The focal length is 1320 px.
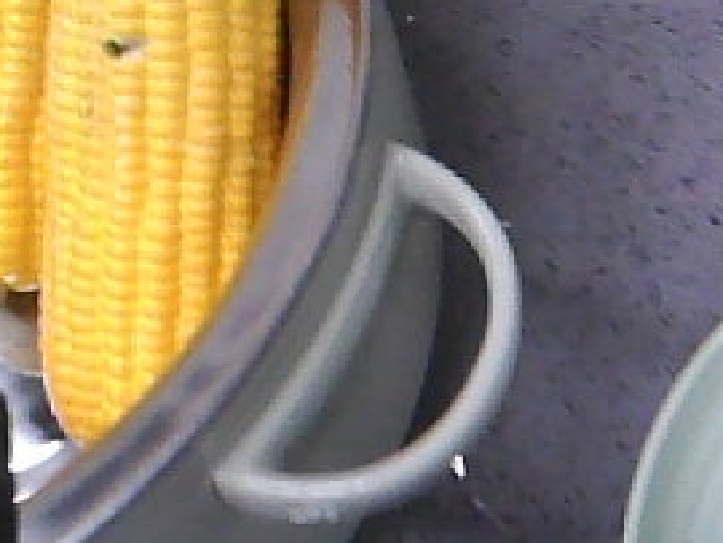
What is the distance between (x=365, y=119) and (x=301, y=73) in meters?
0.021

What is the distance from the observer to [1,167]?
0.958ft

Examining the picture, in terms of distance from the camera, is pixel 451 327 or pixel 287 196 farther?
pixel 451 327

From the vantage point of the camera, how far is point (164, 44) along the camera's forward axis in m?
0.258

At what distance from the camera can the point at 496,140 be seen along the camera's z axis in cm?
39.4

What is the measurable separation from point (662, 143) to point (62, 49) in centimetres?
19.1

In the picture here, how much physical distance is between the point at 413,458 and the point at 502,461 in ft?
0.420

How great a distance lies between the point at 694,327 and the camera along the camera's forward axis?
36.0cm

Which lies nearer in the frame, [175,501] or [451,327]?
[175,501]

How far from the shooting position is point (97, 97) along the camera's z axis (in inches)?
10.33

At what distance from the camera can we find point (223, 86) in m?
0.261

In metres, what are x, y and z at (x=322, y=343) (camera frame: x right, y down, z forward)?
(-0.007, 0.013, 0.243)

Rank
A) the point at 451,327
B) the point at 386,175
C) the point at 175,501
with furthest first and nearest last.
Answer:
1. the point at 451,327
2. the point at 386,175
3. the point at 175,501

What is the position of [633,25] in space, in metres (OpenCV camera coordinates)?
(0.085, -0.077, 0.406)

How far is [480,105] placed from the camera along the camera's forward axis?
1.313 ft

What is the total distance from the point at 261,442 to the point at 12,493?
11.7 cm

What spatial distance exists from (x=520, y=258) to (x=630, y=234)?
32 mm

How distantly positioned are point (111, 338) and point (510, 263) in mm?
85

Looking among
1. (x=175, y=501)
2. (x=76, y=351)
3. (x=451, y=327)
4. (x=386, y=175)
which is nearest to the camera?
(x=175, y=501)

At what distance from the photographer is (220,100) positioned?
262mm

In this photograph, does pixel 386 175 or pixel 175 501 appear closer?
pixel 175 501

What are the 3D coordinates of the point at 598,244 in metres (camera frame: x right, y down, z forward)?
(0.067, -0.007, 0.375)

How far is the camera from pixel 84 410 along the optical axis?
0.280m
